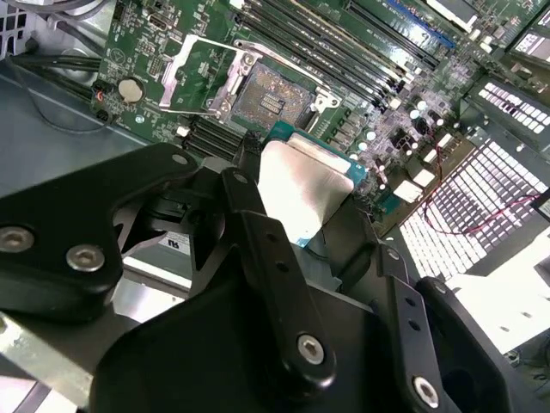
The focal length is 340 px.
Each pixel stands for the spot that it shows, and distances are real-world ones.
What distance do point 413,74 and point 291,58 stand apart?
0.10 metres

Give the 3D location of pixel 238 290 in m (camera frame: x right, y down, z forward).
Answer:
(-0.008, 0.019, 0.076)

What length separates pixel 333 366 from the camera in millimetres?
61

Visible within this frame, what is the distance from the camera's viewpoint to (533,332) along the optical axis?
1.691 feet

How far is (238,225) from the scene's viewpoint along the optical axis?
0.287ft

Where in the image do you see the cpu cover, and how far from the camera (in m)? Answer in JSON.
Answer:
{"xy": [173, 86], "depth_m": 0.296}

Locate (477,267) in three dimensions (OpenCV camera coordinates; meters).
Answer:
(0.140, 0.043, 0.232)

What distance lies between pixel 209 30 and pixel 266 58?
0.165 ft

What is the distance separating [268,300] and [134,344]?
0.03 meters

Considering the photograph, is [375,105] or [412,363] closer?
[412,363]

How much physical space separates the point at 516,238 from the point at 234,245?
8.10 inches

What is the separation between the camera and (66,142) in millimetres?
271

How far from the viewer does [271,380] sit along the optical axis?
0.06 metres

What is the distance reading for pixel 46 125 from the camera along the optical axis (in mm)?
273

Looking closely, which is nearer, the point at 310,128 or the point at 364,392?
the point at 364,392

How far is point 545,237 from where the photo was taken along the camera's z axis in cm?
19.6

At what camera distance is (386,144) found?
12.77 inches

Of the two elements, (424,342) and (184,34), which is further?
(184,34)
